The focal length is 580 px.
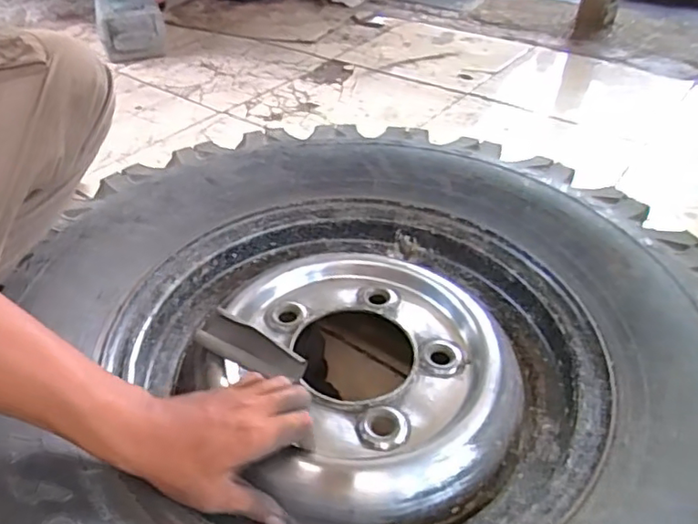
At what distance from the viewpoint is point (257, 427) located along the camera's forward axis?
0.419 m

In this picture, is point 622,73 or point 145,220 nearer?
point 145,220

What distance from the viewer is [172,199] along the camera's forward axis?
2.129 feet

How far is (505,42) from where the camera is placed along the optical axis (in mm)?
1476

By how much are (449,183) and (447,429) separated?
1.016 ft

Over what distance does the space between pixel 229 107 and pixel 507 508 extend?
1.072 m

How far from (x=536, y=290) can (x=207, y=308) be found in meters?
0.343

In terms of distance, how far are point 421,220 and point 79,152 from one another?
365mm

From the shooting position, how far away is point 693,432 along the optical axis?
1.374 feet

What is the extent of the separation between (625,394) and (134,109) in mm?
1133

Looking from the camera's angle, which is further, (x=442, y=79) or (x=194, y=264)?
(x=442, y=79)

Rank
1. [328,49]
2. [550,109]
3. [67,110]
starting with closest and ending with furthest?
1. [67,110]
2. [550,109]
3. [328,49]

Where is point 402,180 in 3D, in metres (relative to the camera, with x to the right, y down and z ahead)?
(0.064, -0.097, 0.698)

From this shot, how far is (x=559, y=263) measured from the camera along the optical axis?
0.593 meters

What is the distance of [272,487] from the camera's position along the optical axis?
1.461 feet

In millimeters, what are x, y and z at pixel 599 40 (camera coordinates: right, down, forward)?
(600, -530, 1422)

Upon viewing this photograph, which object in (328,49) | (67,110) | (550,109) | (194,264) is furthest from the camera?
(328,49)

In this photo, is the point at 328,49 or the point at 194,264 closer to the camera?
the point at 194,264

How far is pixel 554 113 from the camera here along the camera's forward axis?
121.4cm

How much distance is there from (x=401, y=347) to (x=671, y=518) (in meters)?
0.391

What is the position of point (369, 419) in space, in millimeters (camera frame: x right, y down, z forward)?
(18, 134, 496)

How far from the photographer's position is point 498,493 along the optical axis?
1.553 feet

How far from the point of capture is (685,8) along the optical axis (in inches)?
61.33
